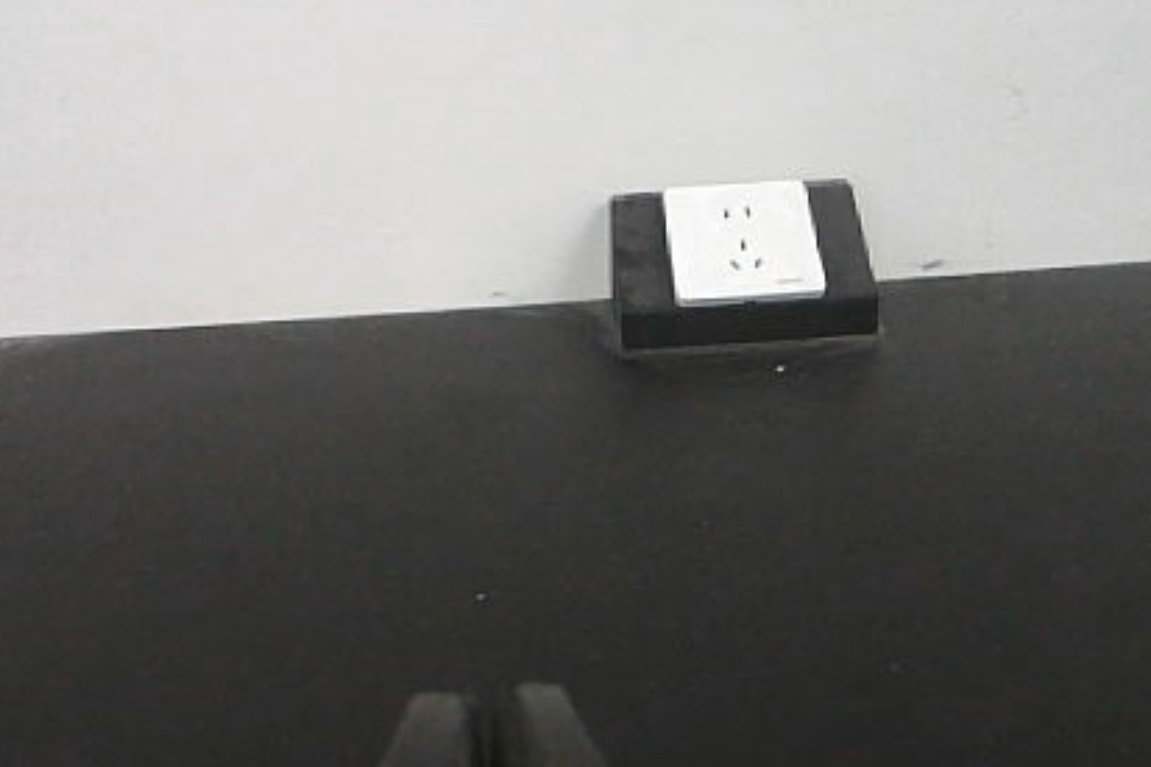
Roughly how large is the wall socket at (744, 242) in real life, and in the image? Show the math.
True span: about 8.4 cm
Opposite edges: (669, 248), (814, 237)
Span in pixels = sqrt((814 - 669)^2 + (248 - 237)^2) = 145 px
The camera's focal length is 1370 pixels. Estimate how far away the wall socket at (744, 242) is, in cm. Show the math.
Distance from the camera = focal length * true span / span in pixels = 1370 * 8.4 / 145 = 79.4 cm
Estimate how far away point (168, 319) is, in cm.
87.1
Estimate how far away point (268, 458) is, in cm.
69.0
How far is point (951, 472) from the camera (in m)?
0.627
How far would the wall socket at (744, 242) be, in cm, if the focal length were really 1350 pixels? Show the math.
Distance from the camera = focal length * true span / span in pixels = 1350 * 8.4 / 145 = 78.2 cm
